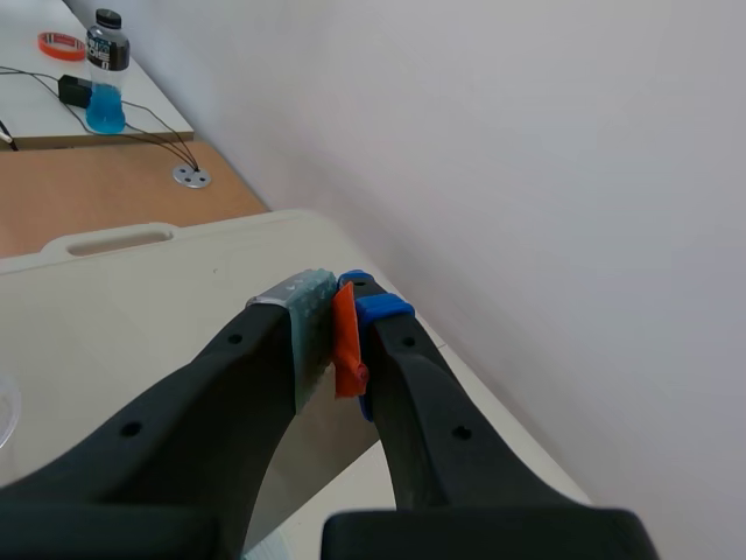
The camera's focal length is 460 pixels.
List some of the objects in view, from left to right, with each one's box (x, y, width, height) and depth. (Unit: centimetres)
1. clear plastic container: [0, 374, 21, 111], 33.2 cm
2. beige plastic cutting board: [0, 211, 393, 329], 39.3 cm
3. black power adapter: [58, 75, 34, 33], 88.3 cm
4. clear plastic container: [86, 9, 43, 125], 79.2 cm

